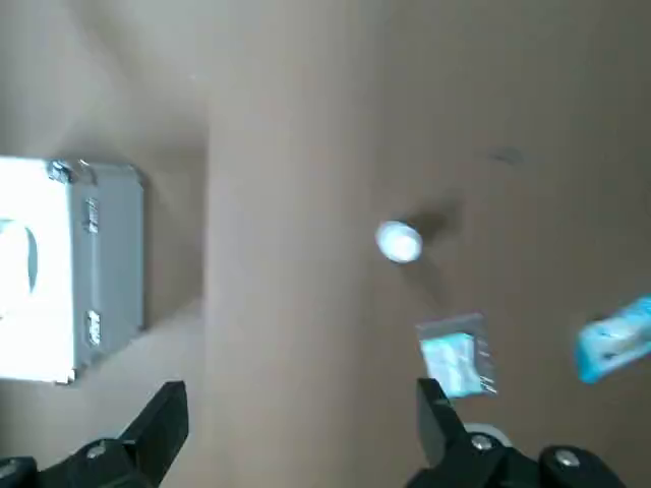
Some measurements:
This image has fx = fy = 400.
In the photo, does the white bottle appear to the left of the hand? (yes/no)
no
What's the range from the camera to the white bottle? Measure in centimeters. Number only.
45.6
In the wrist cam, what up/down offset separates the end effector's pointing axis from the white bottle? Measure in centimeters. Number only. Use signs: + is up.
2.3
